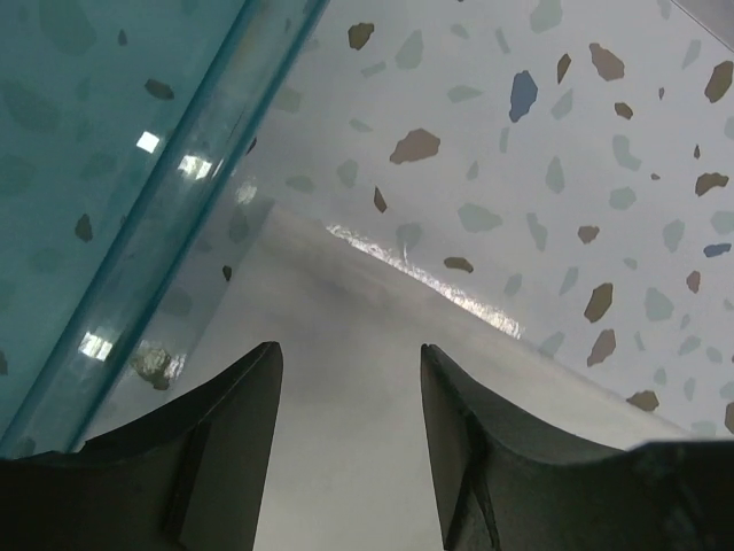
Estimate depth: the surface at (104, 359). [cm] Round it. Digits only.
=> 18
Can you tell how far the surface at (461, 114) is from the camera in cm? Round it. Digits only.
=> 19
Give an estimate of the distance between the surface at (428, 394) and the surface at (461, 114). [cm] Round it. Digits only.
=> 12
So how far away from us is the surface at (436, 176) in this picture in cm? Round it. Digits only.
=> 19
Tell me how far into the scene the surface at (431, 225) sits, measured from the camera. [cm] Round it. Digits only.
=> 19
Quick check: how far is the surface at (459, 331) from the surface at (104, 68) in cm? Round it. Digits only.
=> 18
